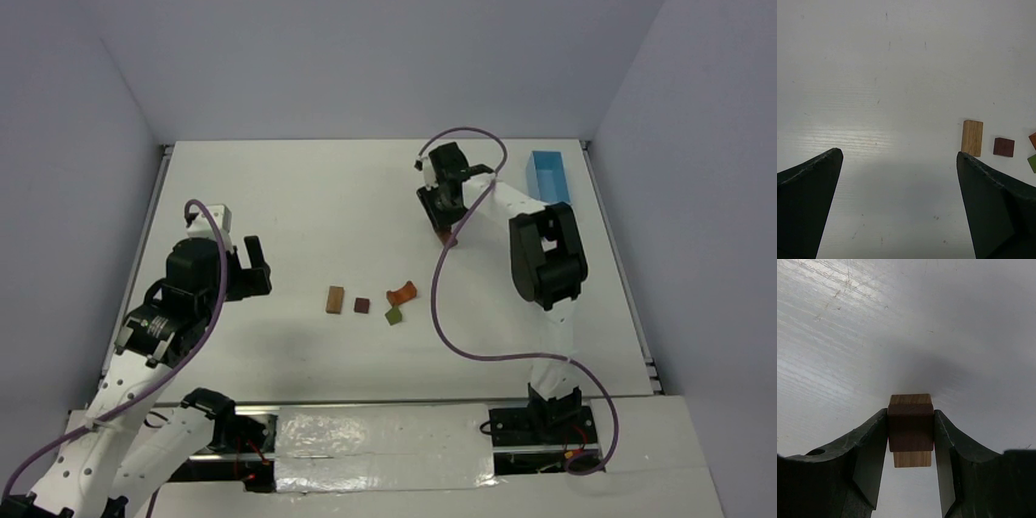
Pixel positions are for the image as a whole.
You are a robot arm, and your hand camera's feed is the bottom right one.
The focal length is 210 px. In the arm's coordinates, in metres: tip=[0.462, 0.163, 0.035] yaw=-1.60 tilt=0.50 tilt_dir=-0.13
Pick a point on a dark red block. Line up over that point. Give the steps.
Dark red block: at (911, 430)
Spot straight below the gripper: (910, 414)
Gap right in the picture ≈ 0.000 m
Gap up in the picture ≈ -0.004 m
Picture right, in the arm's axes = (cos(yaw), sin(yaw)) = (cos(-1.60), sin(-1.60)) = (-0.029, -1.000)
Picture up, in the arm's axes = (-sin(yaw), cos(yaw)) = (1.000, -0.029)
Move = gap right × picture right + gap up × picture up = 0.000 × (-0.029, -1.000) + (-0.004) × (1.000, -0.029) = (-0.004, 0.000) m
Target = tip + move = (0.462, 0.163) + (-0.004, 0.000) = (0.458, 0.163) m
Length of the move = √((-0.004)² + 0.000²) = 0.004 m
Lined up to begin with (within 0.02 m)? 0.004 < 0.02, so yes
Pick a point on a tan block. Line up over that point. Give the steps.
Tan block: at (912, 460)
Spot straight below the gripper: (910, 414)
Gap right in the picture ≈ 0.000 m
Gap up in the picture ≈ -0.039 m
Picture right, in the arm's axes = (cos(yaw), sin(yaw)) = (cos(-1.60), sin(-1.60)) = (-0.029, -1.000)
Picture up, in the arm's axes = (-sin(yaw), cos(yaw)) = (1.000, -0.029)
Move = gap right × picture right + gap up × picture up = 0.000 × (-0.029, -1.000) + (-0.039) × (1.000, -0.029) = (-0.039, 0.001) m
Target = tip + move = (0.462, 0.163) + (-0.039, 0.001) = (0.423, 0.164) m
Length of the move = √((-0.039)² + 0.001²) = 0.039 m
Lined up to begin with (within 0.02 m)? 0.039 ≥ 0.02, so no
